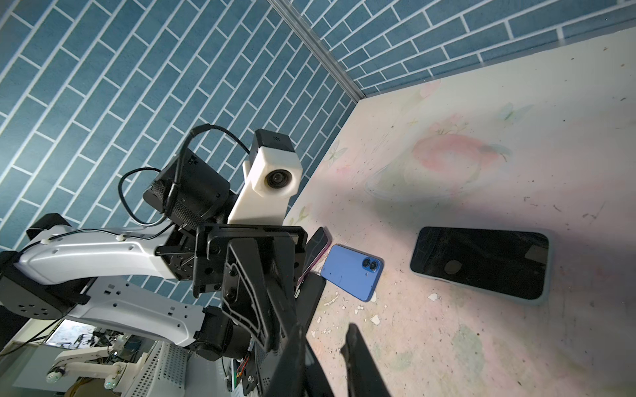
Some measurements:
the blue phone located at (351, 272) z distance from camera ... 42.0 centimeters
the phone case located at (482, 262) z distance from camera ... 26.7 centimeters
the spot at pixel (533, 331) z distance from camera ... 21.6 centimeters
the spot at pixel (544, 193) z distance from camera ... 26.5 centimeters
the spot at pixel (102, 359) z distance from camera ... 104.7 centimeters
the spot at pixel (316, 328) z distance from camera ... 42.8 centimeters
